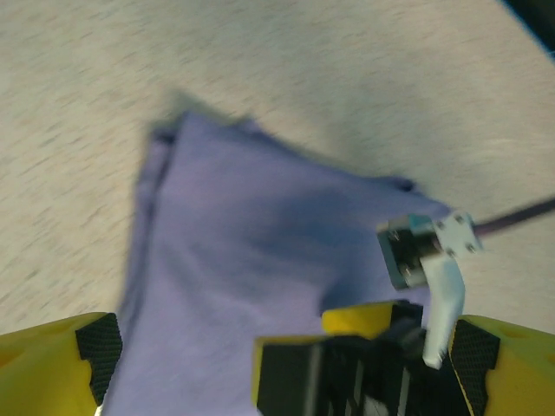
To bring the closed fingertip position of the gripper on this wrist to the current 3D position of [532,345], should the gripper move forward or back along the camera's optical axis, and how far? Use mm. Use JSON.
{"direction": "back", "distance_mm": 23}

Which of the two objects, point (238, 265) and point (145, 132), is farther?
point (238, 265)

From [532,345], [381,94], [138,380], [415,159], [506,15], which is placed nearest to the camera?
[532,345]

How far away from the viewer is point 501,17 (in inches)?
17.54

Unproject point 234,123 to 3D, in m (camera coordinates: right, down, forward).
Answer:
(-0.034, -0.067, 0.268)

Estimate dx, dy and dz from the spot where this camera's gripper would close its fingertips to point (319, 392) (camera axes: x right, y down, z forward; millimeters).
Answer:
(19, 55, 68)

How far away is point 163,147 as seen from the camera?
0.241 meters

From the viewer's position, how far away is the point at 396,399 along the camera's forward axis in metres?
0.154

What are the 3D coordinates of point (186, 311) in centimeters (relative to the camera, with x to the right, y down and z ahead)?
(-6.8, 7.8, 25.2)

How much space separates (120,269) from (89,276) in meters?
0.019

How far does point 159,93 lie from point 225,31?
0.244ft

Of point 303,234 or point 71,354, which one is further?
point 303,234

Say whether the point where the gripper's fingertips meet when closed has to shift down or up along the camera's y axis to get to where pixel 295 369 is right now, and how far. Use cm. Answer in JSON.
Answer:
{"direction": "down", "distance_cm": 4.6}

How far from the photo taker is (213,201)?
261mm

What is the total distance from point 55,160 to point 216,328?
6.44 inches

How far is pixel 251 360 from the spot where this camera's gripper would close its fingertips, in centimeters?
19.8

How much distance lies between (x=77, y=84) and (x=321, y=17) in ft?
0.698

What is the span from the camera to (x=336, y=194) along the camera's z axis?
319mm

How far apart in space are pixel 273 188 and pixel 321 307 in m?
0.114

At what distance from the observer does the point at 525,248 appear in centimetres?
50.0

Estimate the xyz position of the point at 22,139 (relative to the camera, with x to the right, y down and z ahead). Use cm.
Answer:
(-15.4, -4.2, 20.2)

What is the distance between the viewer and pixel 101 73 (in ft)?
0.726

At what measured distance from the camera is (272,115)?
284 millimetres

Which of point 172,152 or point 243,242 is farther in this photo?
point 243,242

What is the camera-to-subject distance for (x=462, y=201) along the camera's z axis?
418 mm

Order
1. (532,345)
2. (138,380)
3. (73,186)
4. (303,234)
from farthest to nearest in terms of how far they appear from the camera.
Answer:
(303,234) > (138,380) > (73,186) > (532,345)

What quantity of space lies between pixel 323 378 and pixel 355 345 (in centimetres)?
2.2
